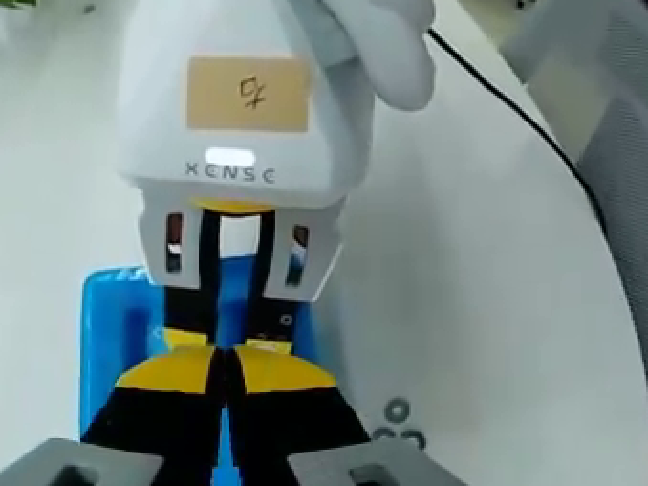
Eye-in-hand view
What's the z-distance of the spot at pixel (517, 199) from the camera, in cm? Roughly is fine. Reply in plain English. The spot at pixel (517, 199) lies at roughly 31 cm from the camera.
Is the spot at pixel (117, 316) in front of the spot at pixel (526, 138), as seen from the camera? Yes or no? yes
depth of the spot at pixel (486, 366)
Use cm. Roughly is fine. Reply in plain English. The distance between the lens and the spot at pixel (486, 366) is 25 cm.
